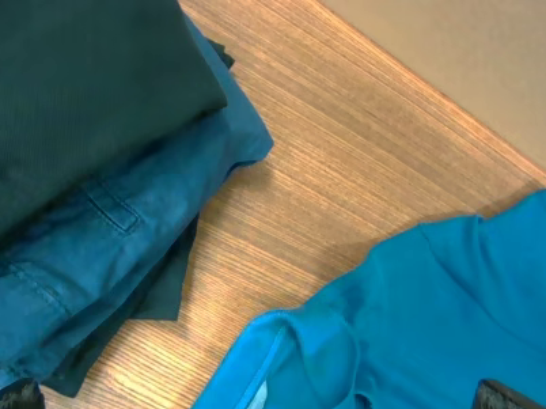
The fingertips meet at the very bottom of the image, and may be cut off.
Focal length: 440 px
The depth of the blue fabric near (11, 314) is 20.1 cm.
In the left-right direction, the blue fabric near (11, 314) is displaced from the claw by 11.4 cm to the left.
